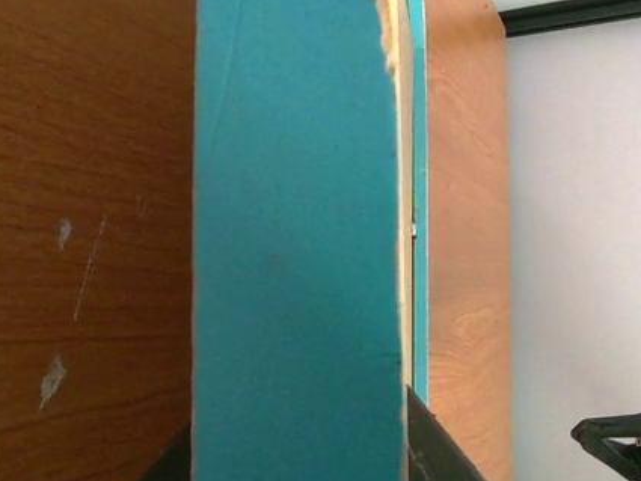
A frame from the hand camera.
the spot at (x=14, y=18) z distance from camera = 140 mm.
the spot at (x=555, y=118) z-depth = 792 mm.
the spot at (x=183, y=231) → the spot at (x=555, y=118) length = 715 mm.
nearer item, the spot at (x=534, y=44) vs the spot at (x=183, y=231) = The spot at (x=183, y=231).
